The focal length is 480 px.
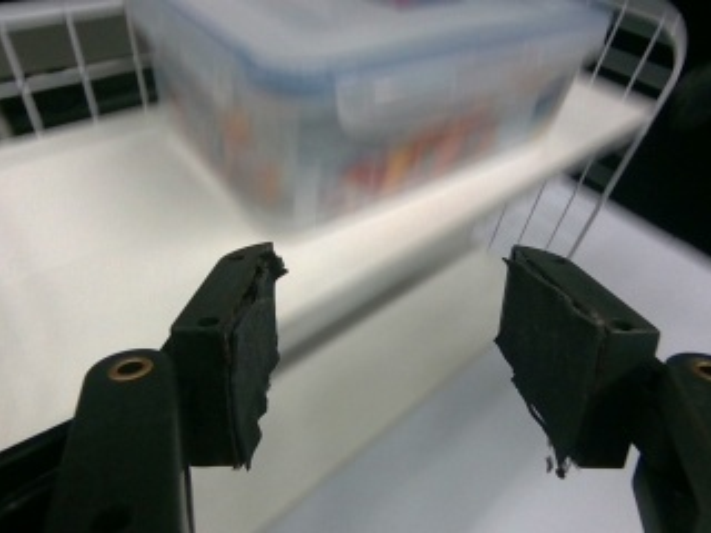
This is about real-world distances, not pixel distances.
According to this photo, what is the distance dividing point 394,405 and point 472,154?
7.84 inches

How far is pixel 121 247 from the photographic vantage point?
7.23 inches

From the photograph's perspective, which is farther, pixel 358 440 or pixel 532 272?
pixel 358 440

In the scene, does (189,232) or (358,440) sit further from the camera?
(358,440)

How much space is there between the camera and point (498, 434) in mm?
361

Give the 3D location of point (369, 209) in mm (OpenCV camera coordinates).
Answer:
(6, -25, 211)

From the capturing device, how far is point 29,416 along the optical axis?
13.0cm

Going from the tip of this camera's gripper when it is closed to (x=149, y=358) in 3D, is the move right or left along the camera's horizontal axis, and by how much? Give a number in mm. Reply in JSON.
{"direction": "left", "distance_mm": 38}

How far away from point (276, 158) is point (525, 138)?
14.7 cm

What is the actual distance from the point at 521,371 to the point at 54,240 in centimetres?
17.3

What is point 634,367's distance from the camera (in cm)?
7.4

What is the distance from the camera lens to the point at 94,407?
6.1cm

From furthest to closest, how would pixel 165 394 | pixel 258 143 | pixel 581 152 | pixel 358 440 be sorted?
pixel 358 440 → pixel 581 152 → pixel 258 143 → pixel 165 394

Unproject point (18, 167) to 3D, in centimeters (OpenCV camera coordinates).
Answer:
(-14.8, -4.3, 20.8)

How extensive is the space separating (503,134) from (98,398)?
0.221 m

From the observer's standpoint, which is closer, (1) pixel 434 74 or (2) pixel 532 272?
(2) pixel 532 272

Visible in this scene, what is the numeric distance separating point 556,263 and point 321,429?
0.884 ft

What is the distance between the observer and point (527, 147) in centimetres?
26.2

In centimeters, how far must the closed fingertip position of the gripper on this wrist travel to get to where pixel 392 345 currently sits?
28.2

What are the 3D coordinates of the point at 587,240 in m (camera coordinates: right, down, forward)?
(0.257, -0.028, 0.537)

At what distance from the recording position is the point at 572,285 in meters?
0.087

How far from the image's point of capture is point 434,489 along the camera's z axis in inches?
12.83

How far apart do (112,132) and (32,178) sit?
0.153 ft

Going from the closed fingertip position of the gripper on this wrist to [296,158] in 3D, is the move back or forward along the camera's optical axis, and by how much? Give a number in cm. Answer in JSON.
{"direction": "forward", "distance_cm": 5.3}

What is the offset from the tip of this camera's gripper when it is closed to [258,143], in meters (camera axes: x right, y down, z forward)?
(-0.043, -0.053, 0.062)

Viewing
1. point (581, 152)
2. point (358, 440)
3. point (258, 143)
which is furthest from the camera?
point (358, 440)

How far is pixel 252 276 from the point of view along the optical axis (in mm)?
91
